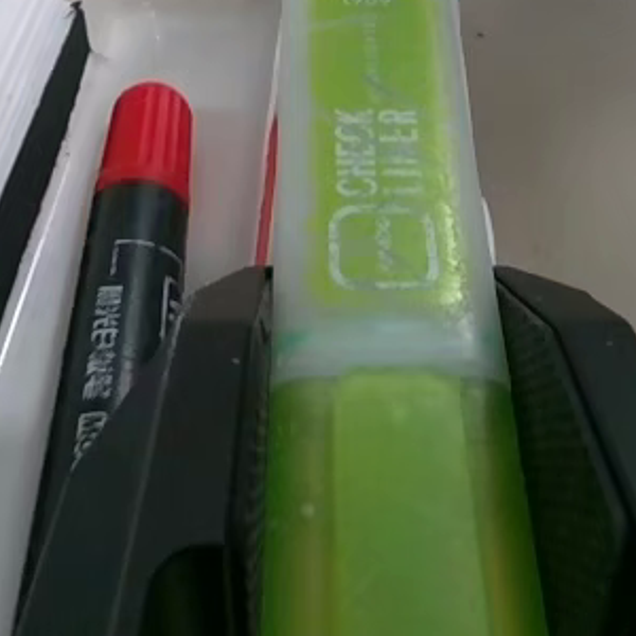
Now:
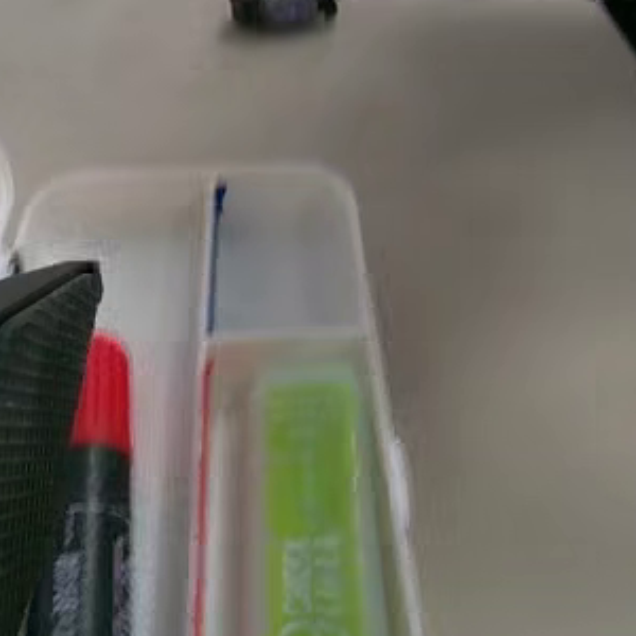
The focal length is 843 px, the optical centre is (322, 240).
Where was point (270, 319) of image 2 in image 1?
hidden
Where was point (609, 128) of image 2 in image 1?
out of view
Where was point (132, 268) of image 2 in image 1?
[203, 39]
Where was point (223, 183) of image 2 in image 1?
out of view
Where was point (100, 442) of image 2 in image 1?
[153, 181]
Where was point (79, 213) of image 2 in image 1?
out of view
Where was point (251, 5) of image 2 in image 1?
out of view
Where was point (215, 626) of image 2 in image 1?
hidden
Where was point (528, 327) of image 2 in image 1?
out of view
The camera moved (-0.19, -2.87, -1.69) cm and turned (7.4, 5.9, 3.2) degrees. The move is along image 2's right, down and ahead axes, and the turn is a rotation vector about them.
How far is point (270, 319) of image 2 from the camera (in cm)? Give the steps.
Same point in image 1: hidden, so can't triangulate
Depth by eye ≈ 20.3 cm
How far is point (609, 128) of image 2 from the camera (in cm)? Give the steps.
Same point in image 1: out of view, so can't triangulate
Depth by eye ≈ 27.3 cm
